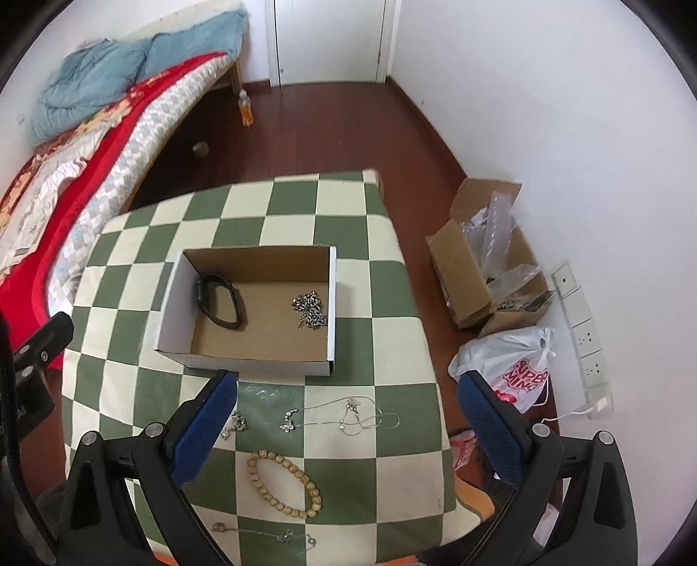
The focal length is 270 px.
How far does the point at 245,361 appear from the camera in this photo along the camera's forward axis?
218 mm

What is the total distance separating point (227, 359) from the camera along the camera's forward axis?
21.3 centimetres

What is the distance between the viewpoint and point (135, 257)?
0.33 meters

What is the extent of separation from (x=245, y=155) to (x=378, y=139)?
67.8 cm

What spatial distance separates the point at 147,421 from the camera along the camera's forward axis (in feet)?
0.76

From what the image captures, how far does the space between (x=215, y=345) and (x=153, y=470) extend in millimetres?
259

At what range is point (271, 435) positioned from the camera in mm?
244

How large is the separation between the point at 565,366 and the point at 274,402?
761 mm

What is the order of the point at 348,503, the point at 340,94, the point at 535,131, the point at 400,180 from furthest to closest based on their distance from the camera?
the point at 340,94
the point at 400,180
the point at 535,131
the point at 348,503

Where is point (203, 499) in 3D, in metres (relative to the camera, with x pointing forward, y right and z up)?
(0.200, -0.157, -0.224)

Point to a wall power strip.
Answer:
(583, 331)

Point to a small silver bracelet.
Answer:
(235,424)

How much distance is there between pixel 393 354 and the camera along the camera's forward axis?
29.0 centimetres

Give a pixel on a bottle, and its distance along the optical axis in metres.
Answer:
[245,106], 1.160 metres

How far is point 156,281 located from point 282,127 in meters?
1.30

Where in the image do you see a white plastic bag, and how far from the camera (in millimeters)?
(509,365), 558 millimeters

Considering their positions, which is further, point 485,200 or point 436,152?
point 436,152

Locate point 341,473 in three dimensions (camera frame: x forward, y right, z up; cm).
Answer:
(23.0, -0.5, -18.0)

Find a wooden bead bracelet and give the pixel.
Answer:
(284, 482)

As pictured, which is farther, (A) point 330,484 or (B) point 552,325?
(B) point 552,325

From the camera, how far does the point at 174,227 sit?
14.15 inches

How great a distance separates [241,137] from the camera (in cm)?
119.6

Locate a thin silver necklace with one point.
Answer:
(348, 418)
